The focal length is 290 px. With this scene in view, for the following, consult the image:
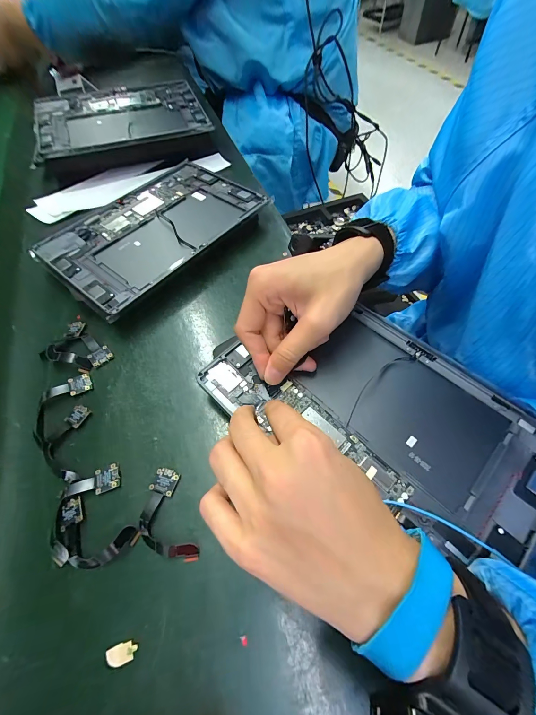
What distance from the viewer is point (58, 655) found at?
0.185m

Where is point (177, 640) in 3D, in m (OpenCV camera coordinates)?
(-0.060, 0.185, 0.188)

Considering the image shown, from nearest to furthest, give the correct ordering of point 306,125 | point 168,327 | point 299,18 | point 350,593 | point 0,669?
1. point 350,593
2. point 0,669
3. point 168,327
4. point 299,18
5. point 306,125

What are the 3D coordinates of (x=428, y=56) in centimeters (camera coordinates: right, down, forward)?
(99.6, -185.8, 178.1)

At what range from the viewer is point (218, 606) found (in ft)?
0.648

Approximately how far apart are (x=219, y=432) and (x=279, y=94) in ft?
2.385

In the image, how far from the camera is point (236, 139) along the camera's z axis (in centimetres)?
67.6

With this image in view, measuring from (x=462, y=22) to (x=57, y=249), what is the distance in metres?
2.790

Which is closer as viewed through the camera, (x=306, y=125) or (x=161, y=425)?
(x=161, y=425)

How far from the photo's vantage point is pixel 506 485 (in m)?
0.207

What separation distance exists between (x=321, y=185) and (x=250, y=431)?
809 mm

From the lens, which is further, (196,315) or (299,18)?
(299,18)

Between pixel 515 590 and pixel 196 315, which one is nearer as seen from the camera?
pixel 515 590

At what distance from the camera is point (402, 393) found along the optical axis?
0.830ft

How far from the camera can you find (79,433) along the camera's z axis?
0.847 ft

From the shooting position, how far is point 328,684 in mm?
176

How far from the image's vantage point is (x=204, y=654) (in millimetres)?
185

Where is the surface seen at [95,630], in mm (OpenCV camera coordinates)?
(-115, 182, 191)

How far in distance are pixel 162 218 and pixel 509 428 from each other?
43.5 cm

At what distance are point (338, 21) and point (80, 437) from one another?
802mm

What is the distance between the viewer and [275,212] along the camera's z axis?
0.404 m

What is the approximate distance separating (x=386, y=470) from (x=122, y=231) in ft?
1.305

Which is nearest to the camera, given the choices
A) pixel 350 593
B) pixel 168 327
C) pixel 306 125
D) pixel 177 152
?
pixel 350 593
